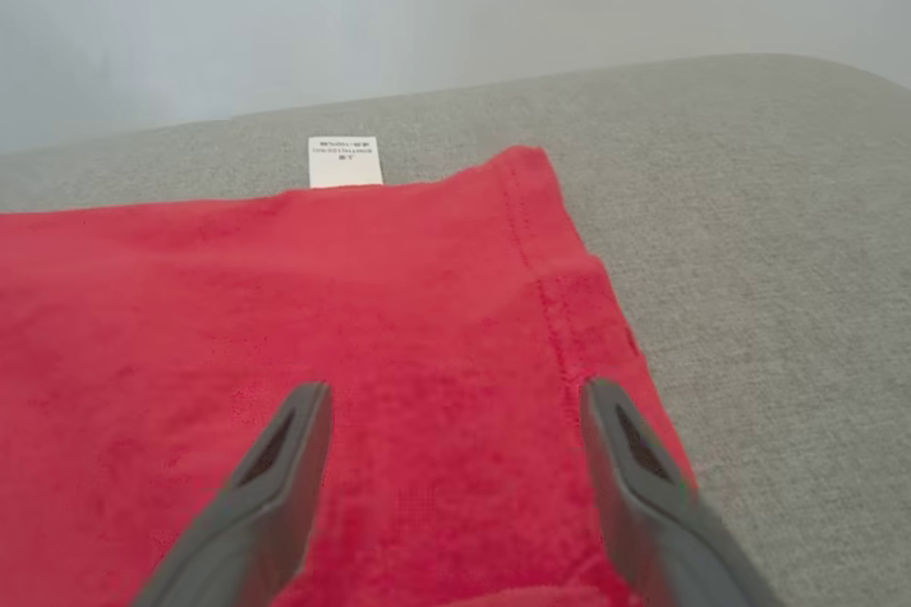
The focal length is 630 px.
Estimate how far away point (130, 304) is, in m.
0.17
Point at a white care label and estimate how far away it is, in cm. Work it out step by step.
Pixel: (343, 157)
Endpoints: (309, 162), (378, 162)
Size in the image = 378 - 309 = 69 px
True size ≈ 2.7 cm
Depth = focal length * true size / size in the image = 630 * 2.7 / 69 = 24.7 cm
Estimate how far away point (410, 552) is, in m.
0.12
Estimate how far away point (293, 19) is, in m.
0.43
